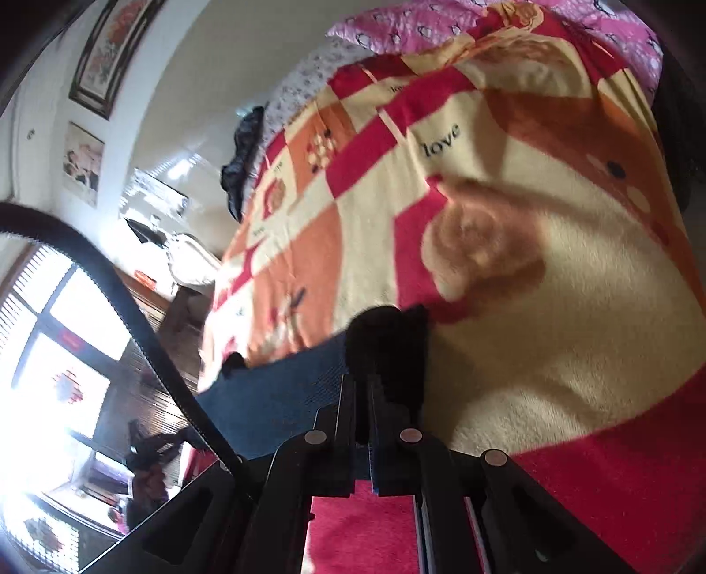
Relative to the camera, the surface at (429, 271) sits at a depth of 19.5cm.
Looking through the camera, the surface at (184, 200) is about 146.9cm away.
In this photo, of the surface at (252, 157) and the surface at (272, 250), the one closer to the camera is the surface at (272, 250).
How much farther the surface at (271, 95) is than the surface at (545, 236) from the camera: 76.2cm.
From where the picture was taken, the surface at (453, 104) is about 22.3cm away.
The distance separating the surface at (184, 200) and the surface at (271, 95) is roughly 100.1cm.
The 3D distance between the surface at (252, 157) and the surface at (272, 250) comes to 82.2cm.
